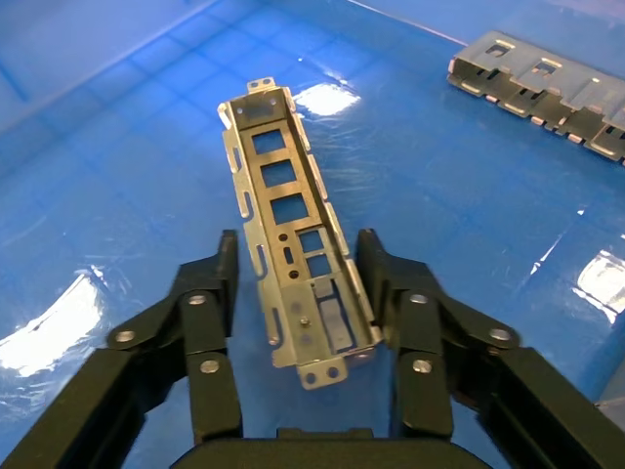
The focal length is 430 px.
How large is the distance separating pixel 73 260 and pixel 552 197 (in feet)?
0.679

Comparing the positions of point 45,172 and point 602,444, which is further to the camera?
point 45,172

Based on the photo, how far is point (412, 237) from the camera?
17.8 cm

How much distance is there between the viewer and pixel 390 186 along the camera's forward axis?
19.2 centimetres

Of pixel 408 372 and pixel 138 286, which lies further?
pixel 138 286

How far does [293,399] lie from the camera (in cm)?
15.0

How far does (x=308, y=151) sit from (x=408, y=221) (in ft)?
0.169

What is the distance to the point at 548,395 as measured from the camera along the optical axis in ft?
0.301

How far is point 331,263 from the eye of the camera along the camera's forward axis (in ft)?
0.545

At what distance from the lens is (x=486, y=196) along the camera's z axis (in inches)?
7.35

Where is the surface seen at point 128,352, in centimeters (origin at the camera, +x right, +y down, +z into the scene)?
(-4.5, 2.9, 9.9)

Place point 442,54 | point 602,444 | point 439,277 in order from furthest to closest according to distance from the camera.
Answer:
point 442,54, point 439,277, point 602,444

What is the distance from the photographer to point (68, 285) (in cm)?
17.4

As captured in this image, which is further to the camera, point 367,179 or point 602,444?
point 367,179

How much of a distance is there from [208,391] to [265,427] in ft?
0.220

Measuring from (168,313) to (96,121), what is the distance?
0.163 metres

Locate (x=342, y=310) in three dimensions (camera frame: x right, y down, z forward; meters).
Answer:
(0.011, 0.028, 0.158)

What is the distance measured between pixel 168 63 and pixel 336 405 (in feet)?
0.706

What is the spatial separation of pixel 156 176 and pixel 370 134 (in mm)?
106

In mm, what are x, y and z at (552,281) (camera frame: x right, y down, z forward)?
(88, 18, 165)

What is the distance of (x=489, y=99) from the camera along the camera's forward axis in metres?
0.215

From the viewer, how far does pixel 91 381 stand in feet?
0.289

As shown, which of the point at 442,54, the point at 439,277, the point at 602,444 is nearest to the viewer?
the point at 602,444
